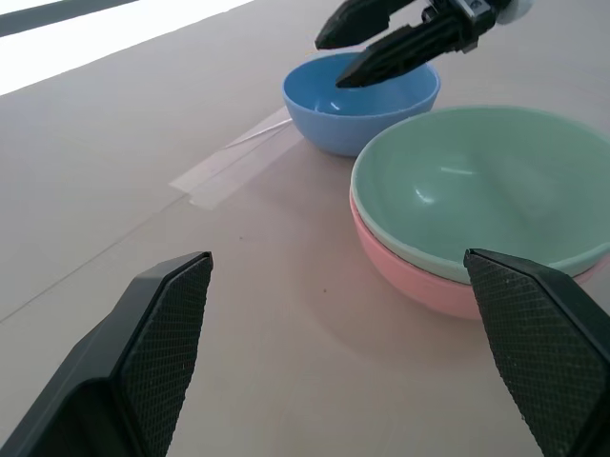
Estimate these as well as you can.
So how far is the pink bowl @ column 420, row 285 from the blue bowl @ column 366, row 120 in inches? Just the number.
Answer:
5.9
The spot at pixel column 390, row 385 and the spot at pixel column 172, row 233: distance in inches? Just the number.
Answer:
7.4
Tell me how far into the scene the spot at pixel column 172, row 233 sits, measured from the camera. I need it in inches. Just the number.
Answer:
11.2
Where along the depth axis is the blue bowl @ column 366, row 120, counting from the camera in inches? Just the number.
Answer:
11.1
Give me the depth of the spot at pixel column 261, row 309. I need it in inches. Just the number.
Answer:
9.0
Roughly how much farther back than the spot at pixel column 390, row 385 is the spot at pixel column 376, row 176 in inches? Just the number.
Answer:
1.9
